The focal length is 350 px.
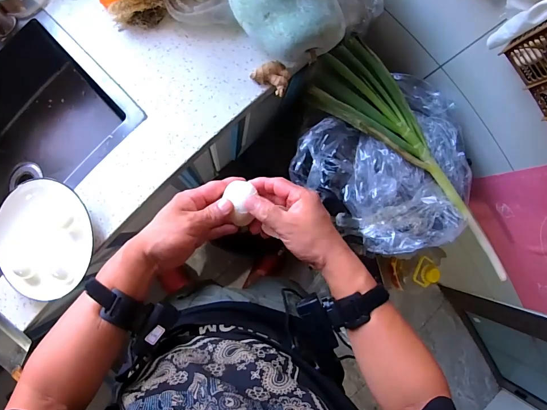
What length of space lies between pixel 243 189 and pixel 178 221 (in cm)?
8.5

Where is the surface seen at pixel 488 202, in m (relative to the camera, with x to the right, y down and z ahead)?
(0.537, -0.017, 0.742)

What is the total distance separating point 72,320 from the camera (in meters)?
0.30

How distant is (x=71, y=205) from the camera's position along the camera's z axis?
1.543 feet

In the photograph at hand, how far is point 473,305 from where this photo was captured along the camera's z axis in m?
1.19

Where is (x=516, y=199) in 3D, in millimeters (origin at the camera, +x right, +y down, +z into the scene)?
(560, -25, 650)

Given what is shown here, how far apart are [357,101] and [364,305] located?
0.39 m

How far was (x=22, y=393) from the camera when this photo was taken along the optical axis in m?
0.23

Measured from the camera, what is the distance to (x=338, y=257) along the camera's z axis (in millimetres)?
378

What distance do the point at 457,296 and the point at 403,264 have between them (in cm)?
28.1

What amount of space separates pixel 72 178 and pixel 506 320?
4.449 feet

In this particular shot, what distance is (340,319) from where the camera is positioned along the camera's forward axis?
37.7 centimetres

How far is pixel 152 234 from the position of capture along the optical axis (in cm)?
36.2

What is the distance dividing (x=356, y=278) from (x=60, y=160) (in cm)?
71.1

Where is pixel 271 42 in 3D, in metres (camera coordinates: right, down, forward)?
(0.005, -0.243, 0.481)

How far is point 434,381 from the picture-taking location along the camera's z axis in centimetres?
31.2

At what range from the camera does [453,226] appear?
2.052ft
